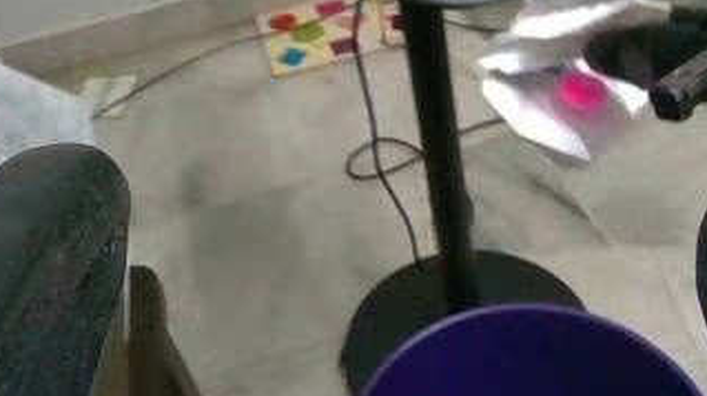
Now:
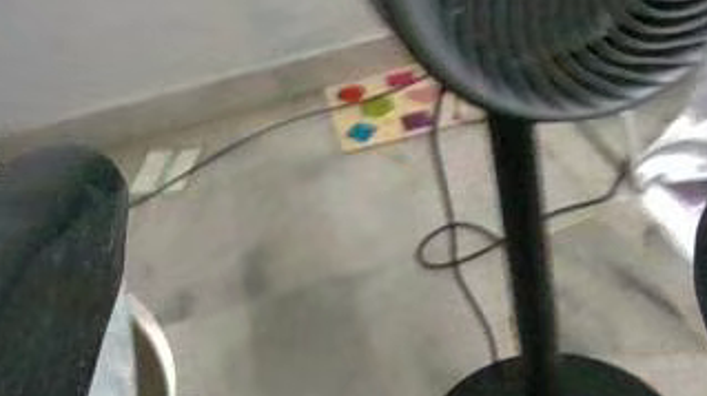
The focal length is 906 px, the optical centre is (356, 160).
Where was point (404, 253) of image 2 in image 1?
[334, 166]
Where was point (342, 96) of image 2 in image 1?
[273, 23]
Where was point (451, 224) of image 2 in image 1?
[376, 139]
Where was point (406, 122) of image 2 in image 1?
[335, 47]
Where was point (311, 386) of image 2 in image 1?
[247, 286]
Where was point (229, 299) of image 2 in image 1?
[170, 212]
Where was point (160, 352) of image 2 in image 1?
hidden
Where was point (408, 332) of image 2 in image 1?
[338, 236]
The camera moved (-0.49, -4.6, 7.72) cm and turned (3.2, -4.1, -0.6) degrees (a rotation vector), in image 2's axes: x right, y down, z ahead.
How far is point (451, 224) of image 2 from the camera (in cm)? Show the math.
Match in image 1: (376, 139)
Lens distortion: small
Corrected for the turn = (376, 139) rotated by (-3.2, 4.1, 0.6) degrees = (441, 190)
Shift in y = 190 - 224 = -34 px
Pixels from centre = 190 - 160 = 30 px
Depth = (focal length * move down - pixels from centre * move ahead) / shift = (906 * (-4.6) - 30 * 7.72) / (-34) = (-4167.6 - 231.6) / (-34) = -4399.2 / (-34) = 129.4 cm
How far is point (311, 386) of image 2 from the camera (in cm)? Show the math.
Match in image 1: (247, 286)
Lens distortion: small
Corrected for the turn = (247, 286) rotated by (-3.2, 4.1, 0.6) degrees = (310, 336)
Shift in y = 336 - 386 = -50 px
Pixels from centre = 336 - 160 = 176 px
Depth = (focal length * move down - pixels from centre * move ahead) / shift = (906 * (-4.6) - 176 * 7.72) / (-50) = (-4167.6 - 1358.72) / (-50) = -5526.32 / (-50) = 110.5 cm
